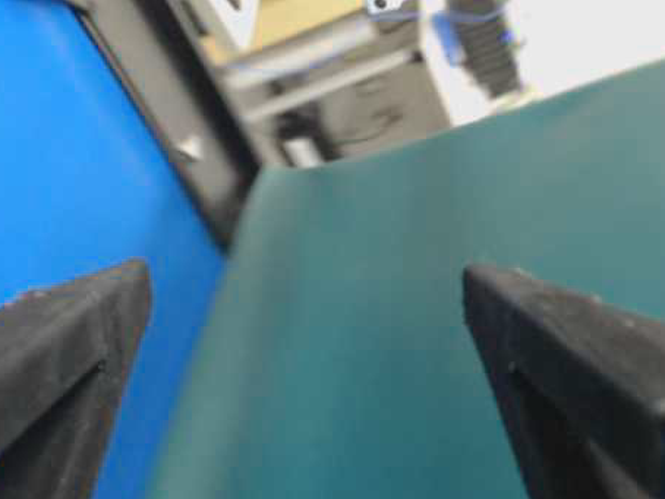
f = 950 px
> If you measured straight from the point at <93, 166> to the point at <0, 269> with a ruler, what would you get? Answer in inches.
5.8 inches
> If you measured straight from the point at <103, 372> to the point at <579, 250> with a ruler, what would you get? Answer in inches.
23.8 inches
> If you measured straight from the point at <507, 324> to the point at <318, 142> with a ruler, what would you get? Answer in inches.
85.8 inches
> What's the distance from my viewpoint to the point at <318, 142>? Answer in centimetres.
229.8 centimetres
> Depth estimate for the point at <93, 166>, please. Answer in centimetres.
70.6 centimetres
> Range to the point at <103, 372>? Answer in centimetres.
13.4 centimetres
